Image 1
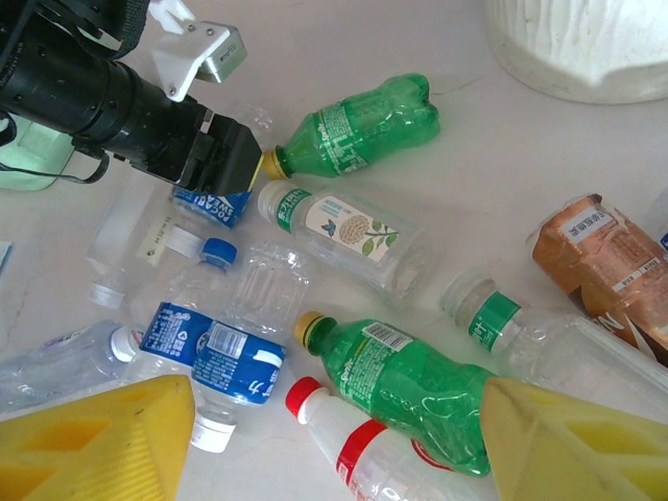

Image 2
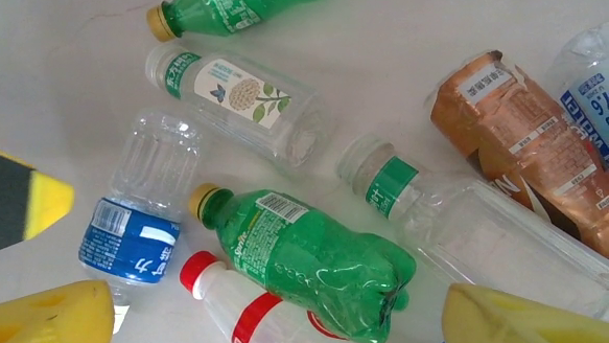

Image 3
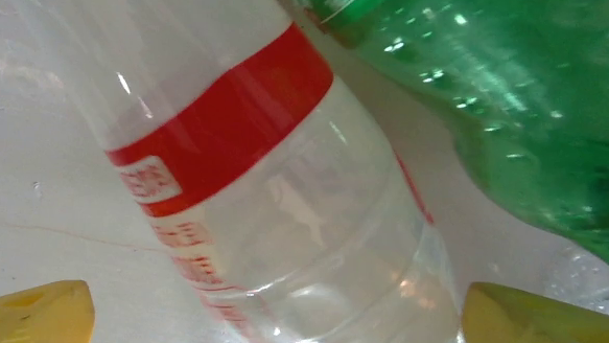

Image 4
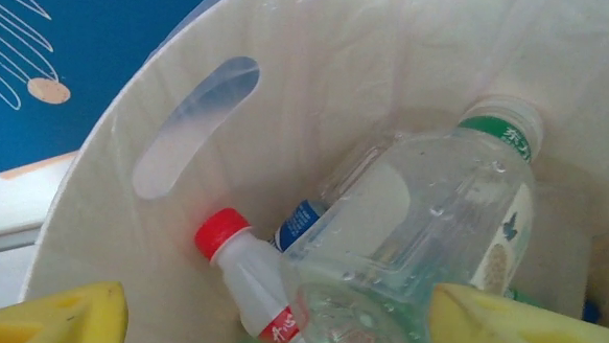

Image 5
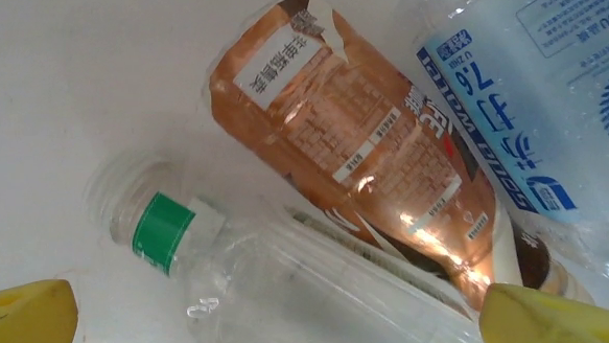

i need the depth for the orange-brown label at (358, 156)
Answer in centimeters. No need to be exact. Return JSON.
{"estimate_cm": 13}
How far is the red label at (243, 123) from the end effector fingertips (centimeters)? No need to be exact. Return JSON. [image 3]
{"estimate_cm": 5}
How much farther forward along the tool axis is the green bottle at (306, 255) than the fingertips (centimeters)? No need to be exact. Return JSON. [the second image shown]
{"estimate_cm": 11}
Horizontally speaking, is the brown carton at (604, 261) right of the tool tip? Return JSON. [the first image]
{"estimate": true}
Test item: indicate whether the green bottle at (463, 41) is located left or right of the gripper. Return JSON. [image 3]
{"estimate": "right"}
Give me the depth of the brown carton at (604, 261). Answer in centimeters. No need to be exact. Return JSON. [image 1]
{"estimate_cm": 23}
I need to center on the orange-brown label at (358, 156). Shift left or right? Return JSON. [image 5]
{"estimate": "right"}
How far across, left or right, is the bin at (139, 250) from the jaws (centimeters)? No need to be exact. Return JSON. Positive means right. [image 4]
{"right_cm": -7}
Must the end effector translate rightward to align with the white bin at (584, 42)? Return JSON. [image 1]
{"estimate": true}
